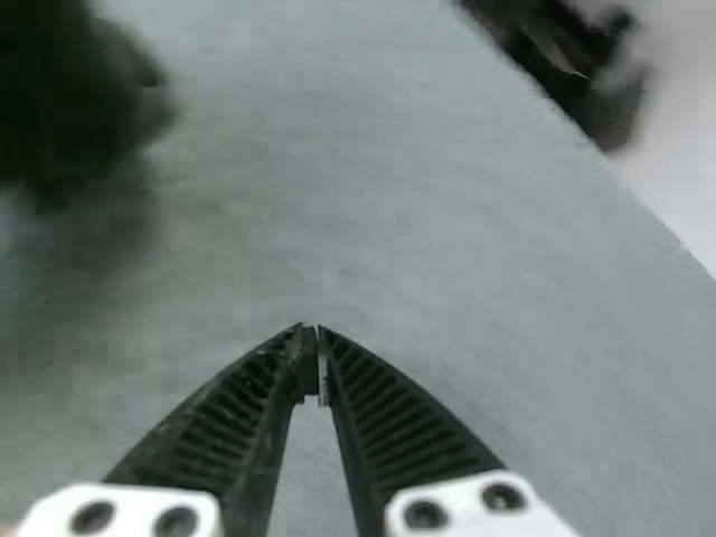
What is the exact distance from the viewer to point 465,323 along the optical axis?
385 mm

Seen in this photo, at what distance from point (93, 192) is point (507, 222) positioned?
0.302 meters

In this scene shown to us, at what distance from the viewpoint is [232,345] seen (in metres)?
0.321

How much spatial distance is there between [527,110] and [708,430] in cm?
33.3

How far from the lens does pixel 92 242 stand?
30.2 cm

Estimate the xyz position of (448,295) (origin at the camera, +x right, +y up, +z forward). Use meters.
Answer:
(0.073, -0.026, 0.384)

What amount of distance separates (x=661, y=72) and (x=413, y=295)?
3.108ft

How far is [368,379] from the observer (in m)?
0.112

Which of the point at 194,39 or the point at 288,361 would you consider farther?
the point at 194,39

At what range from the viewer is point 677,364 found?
0.458m

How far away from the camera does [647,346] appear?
1.470 ft

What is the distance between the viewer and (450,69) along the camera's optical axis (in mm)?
416

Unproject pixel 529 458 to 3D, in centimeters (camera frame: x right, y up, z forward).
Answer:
(13.6, -15.0, 38.8)

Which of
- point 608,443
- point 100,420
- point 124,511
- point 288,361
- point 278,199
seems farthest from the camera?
point 608,443

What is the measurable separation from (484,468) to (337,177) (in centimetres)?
29.7

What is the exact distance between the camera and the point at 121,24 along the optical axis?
12.95 inches

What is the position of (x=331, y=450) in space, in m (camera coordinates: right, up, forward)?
(-0.013, -0.124, 0.333)

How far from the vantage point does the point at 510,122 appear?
1.416ft

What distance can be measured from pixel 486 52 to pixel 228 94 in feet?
0.738

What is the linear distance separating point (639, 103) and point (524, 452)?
0.891 meters

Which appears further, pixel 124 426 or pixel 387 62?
pixel 387 62

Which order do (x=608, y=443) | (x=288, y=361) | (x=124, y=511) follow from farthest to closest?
(x=608, y=443), (x=288, y=361), (x=124, y=511)
